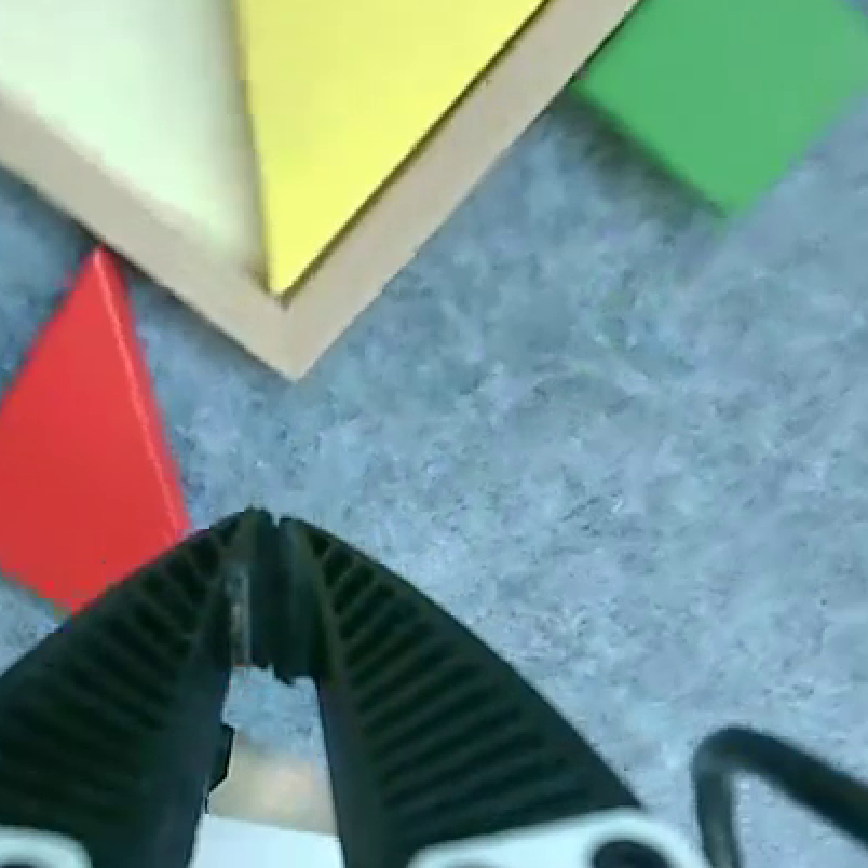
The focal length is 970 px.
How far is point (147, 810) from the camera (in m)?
0.08
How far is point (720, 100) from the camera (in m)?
0.15
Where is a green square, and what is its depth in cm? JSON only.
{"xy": [741, 52], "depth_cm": 14.8}
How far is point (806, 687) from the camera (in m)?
0.20
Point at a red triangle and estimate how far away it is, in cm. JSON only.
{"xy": [65, 497], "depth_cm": 18.0}
